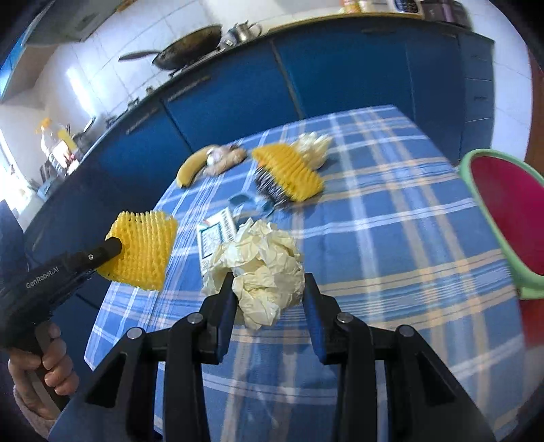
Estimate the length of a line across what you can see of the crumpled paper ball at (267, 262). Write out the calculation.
True span ≈ 4.6 cm
Endpoints: (238, 300), (290, 234)
Apparent span = √((290 − 238)² + (300 − 234)²) = 84 px
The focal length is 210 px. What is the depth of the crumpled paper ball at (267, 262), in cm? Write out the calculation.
Depth = focal length × true span ÷ apparent span = 210 × 4.6 ÷ 84 = 11.5 cm
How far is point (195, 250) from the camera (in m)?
0.262
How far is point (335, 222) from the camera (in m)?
0.206
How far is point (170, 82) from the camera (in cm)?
47.2
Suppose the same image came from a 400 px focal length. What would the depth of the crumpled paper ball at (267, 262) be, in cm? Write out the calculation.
Depth = focal length × true span ÷ apparent span = 400 × 4.6 ÷ 84 = 21.9 cm
